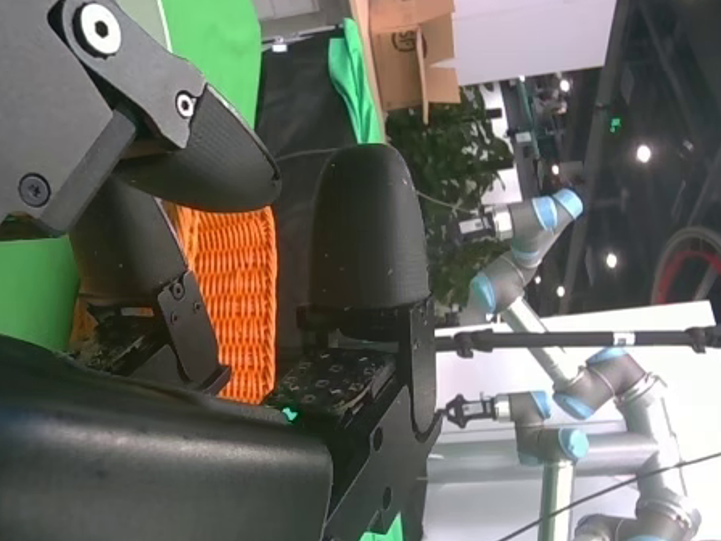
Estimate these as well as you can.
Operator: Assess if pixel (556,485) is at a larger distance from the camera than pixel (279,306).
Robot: Yep.
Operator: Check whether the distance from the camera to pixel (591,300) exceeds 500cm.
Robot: Yep.
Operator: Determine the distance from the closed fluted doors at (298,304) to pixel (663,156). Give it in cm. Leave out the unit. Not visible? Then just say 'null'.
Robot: null
